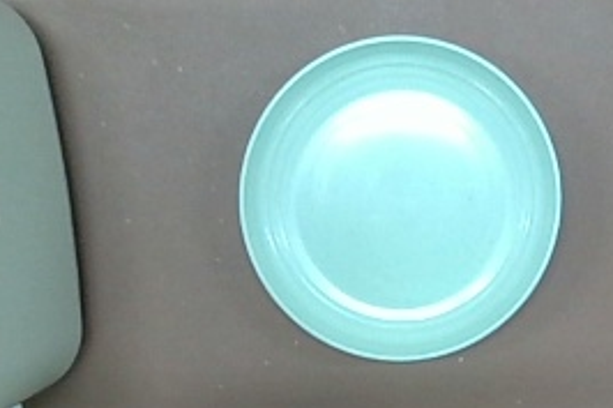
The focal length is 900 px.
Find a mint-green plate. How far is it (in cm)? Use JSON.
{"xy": [397, 169], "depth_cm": 56.7}
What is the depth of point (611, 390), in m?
0.599
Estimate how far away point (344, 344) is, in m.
0.577
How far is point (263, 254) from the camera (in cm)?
56.7
